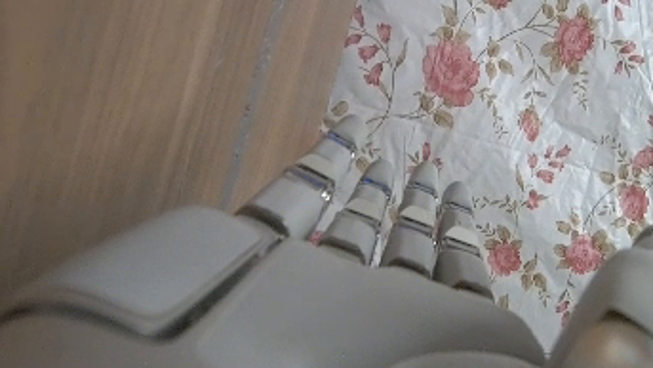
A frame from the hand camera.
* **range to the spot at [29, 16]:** 13.7 cm
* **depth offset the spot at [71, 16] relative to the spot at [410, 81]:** -39.8 cm
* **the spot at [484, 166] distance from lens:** 54.4 cm
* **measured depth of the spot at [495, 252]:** 55.7 cm
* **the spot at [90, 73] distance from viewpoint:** 16.3 cm
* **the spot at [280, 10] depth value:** 30.4 cm
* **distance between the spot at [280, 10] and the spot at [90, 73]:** 16.6 cm
